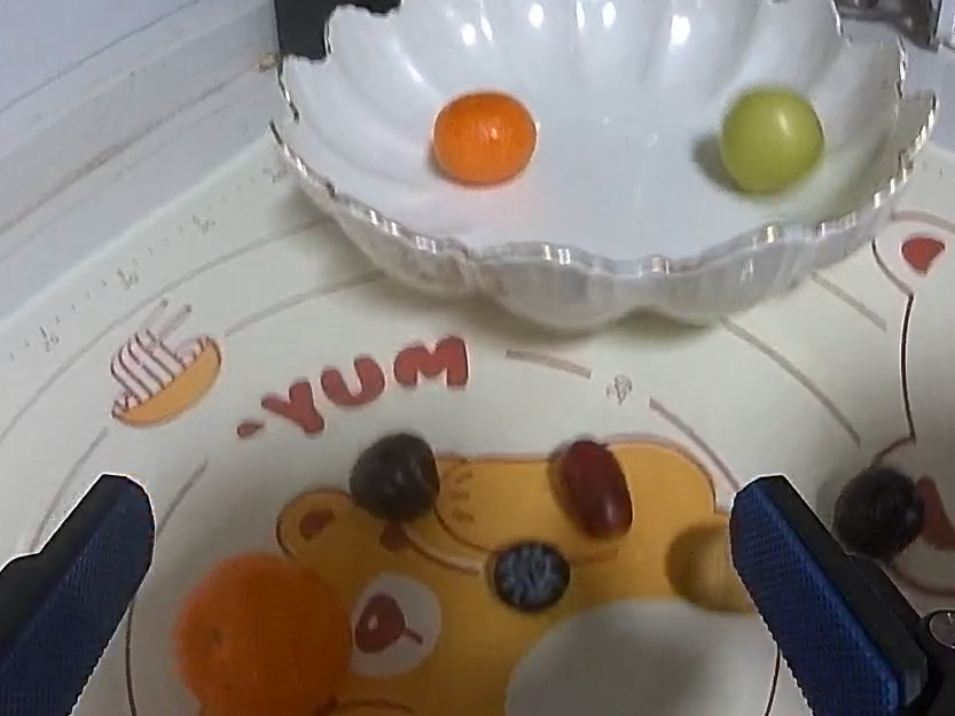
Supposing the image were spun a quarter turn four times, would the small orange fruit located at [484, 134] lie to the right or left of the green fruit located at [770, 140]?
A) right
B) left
B) left
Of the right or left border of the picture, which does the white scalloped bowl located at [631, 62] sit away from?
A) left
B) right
A) left
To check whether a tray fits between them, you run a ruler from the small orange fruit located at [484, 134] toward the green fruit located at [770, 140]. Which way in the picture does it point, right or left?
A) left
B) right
B) right
